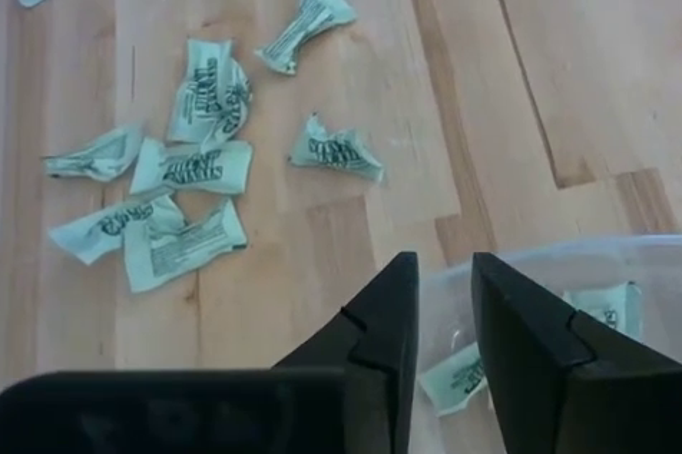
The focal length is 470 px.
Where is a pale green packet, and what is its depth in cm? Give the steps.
Position in the image: (105, 156)
Edges: (58, 177), (143, 141)
Size in the image = √((143 - 58)² + (177 - 141)²) = 92 px
Physical size ≈ 4.9 cm
Depth = focal length · physical size / size in the image = 470 · 4.9 / 92 = 25.0 cm
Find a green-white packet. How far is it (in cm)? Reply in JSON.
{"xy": [324, 12], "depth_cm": 24.5}
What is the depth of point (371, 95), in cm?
23.6
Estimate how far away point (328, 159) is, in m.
0.223
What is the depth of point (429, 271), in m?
0.208
